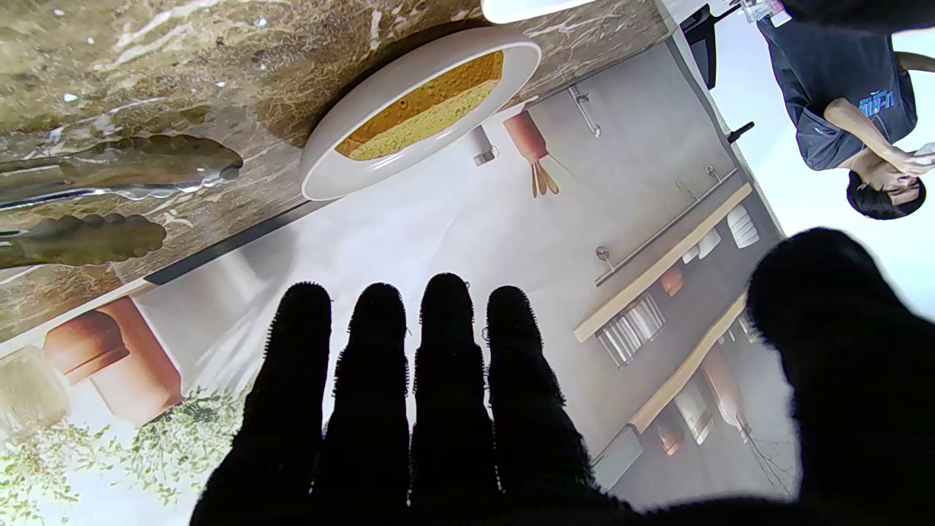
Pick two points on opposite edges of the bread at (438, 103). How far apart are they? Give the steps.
True span ≈ 15.6 cm
Edge pixels: (350, 158), (502, 64)
Span in pixels = √((502 - 350)² + (158 - 64)²) = 179 px
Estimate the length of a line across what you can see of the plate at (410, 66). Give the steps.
True span ≈ 19.9 cm
Edge pixels: (303, 173), (528, 38)
Span in pixels = √((528 - 303)² + (173 - 38)²) = 262 px
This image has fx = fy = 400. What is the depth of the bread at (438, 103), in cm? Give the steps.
Depth = focal length × true span / span in pixels = 400 × 15.6 / 179 = 34.9 cm
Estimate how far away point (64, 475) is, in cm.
46.6
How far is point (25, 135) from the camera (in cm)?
16.6
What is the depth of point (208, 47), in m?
0.182
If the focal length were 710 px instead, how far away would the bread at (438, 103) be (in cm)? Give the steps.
Depth = focal length × true span / span in pixels = 710 × 15.6 / 179 = 61.9 cm
